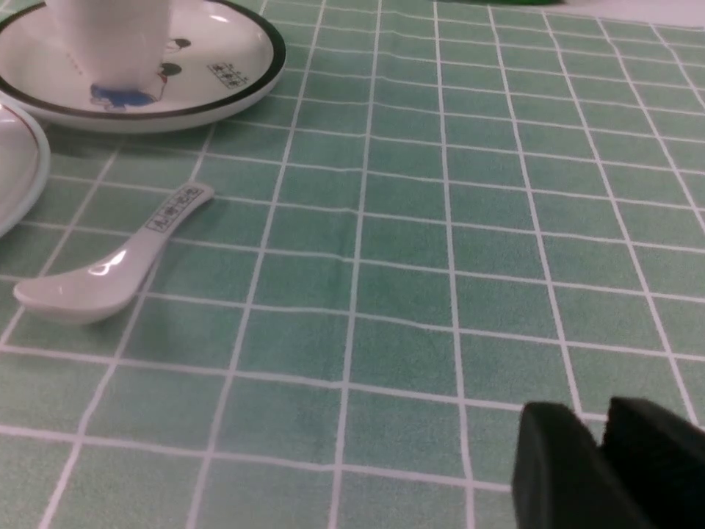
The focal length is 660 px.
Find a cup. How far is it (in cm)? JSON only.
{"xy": [114, 30], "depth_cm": 38.1}
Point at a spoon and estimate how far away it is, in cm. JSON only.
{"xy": [78, 296], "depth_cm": 28.1}
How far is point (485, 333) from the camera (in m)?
0.305
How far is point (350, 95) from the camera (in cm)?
45.6
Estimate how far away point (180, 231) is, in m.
0.339
